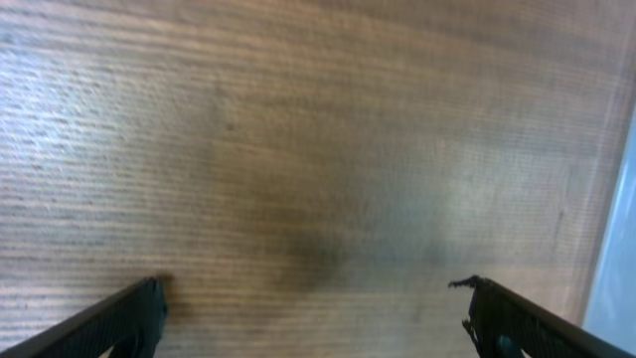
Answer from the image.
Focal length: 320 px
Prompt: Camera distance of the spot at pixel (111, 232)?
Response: 9.5 cm.

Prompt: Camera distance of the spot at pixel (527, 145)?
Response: 14.5 cm.

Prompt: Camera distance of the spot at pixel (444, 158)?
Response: 13.1 cm.

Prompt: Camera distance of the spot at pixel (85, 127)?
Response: 9.1 cm.

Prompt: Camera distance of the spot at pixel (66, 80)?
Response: 8.9 cm.

